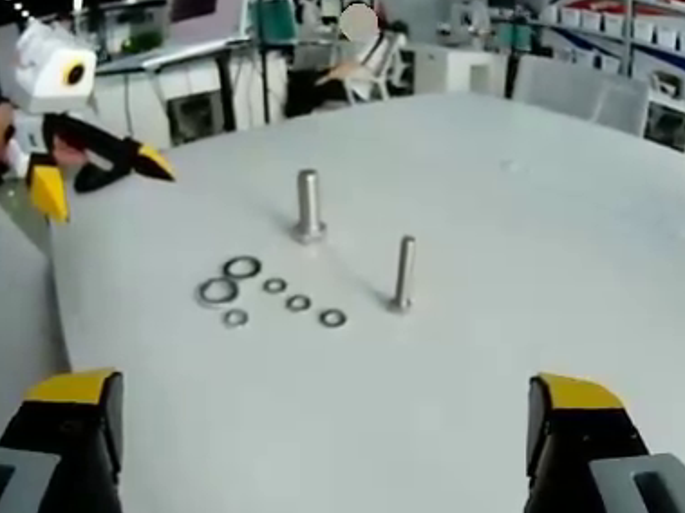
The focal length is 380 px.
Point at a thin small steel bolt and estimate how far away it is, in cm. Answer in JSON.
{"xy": [313, 226], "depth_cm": 35.7}
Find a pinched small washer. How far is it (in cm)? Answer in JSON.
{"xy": [244, 266], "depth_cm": 32.8}
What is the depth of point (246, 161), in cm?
57.2
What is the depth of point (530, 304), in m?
0.262
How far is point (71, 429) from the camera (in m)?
0.054
